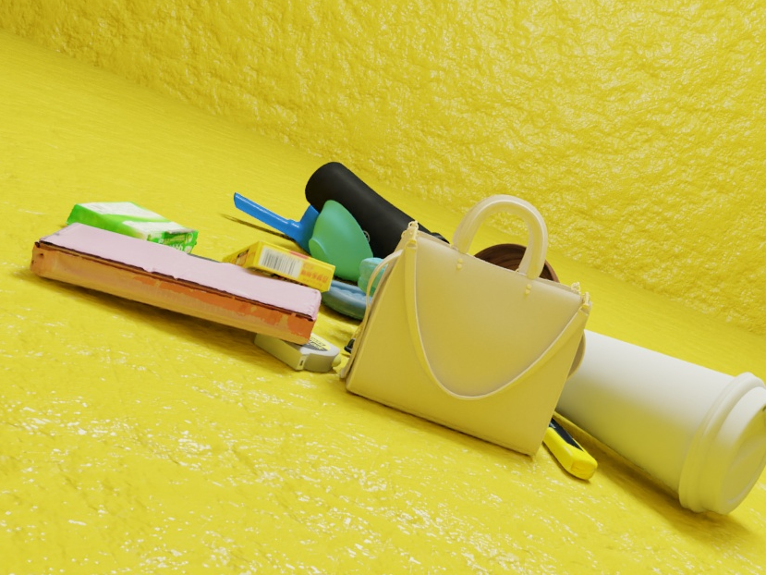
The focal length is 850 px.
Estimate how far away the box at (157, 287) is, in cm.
71.9
